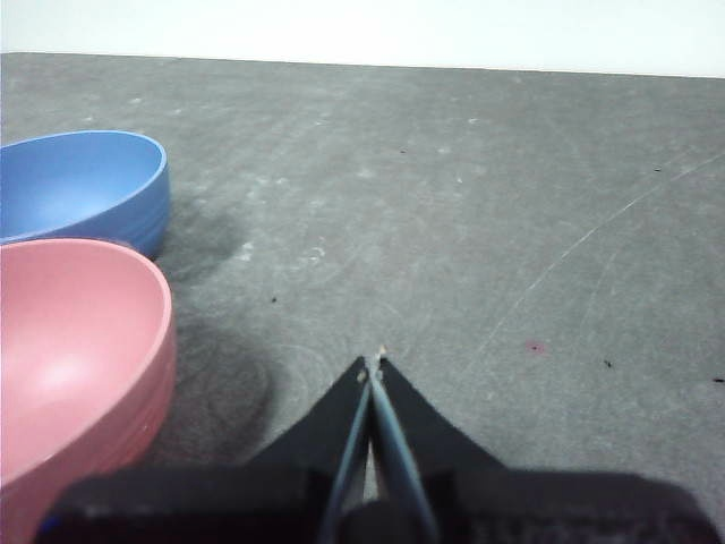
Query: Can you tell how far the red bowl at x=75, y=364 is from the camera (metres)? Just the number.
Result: 0.267
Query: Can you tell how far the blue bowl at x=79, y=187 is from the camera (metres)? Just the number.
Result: 0.382
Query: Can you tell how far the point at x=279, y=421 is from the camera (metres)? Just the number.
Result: 0.255
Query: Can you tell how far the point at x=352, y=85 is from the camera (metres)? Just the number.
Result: 0.688
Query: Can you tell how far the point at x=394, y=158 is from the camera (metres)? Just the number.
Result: 0.498
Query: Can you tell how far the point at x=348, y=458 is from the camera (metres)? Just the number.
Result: 0.090
